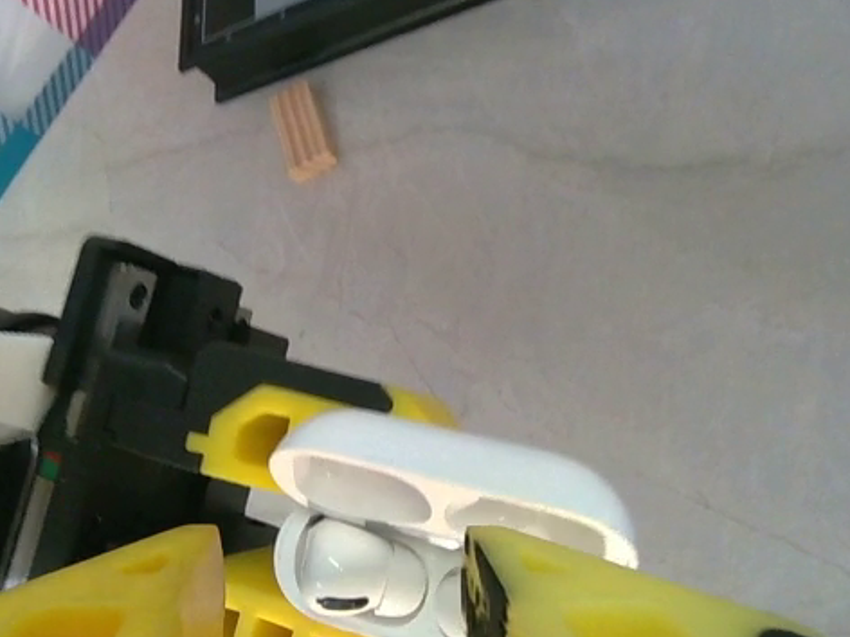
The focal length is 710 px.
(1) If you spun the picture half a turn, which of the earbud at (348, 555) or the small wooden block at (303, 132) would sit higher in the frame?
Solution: The earbud.
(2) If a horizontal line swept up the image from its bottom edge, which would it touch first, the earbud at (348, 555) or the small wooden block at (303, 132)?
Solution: The earbud.
